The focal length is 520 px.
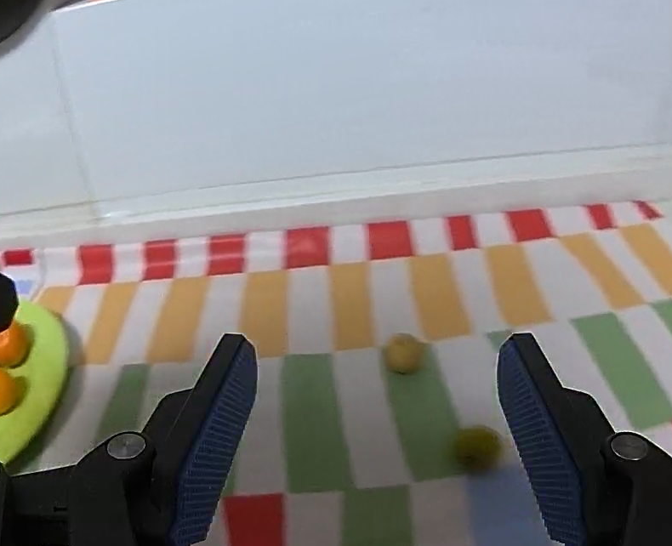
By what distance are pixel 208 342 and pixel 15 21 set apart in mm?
317

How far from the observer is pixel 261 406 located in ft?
1.103

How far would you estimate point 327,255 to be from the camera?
1.535 feet

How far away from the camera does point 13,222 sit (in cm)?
47.2

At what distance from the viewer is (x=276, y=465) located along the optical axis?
0.297 m

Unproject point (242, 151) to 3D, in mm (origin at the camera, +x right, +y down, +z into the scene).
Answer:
(-84, -106, 453)

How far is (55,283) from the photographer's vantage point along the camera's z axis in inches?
18.43

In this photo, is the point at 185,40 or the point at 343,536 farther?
the point at 185,40

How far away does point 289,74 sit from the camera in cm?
41.4

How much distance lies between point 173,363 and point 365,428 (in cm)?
15.1

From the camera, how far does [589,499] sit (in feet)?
0.221

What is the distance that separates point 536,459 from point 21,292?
0.509 meters

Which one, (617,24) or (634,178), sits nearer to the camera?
(617,24)

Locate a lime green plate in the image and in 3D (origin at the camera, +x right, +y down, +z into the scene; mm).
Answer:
[42, 340], at (-236, 61, 374)

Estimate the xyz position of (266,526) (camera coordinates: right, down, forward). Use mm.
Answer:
(-40, 140, 264)

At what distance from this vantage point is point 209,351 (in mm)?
383

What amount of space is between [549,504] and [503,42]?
0.420 m

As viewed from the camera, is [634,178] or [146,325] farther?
[634,178]
